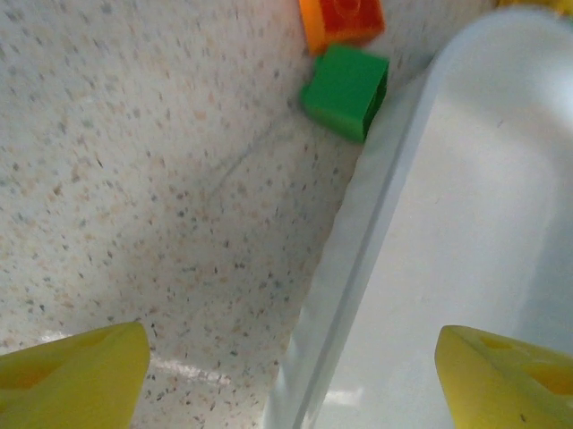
If the goal is to move the gripper away from the small green plastic brick at (346,91), is the correct sideways direction left or right?
[A] left [B] right
[A]
Which sideways move, left or right, gets the gripper away from the orange-red brick at (345,18)?
[A] left [B] right
[A]
which way does the orange-red brick at (345,18) move in the image to get to the small green plastic brick at (346,91), up or down?
[A] up [B] down
[B]
Can you tell me which way the gripper should slide sideways to avoid the shallow white plastic tray at (466,222)?
[A] left [B] right
[A]
If the shallow white plastic tray at (466,222) were slid to the small green plastic brick at (346,91), which way would it move in the image, down or up?
[A] up [B] down
[A]
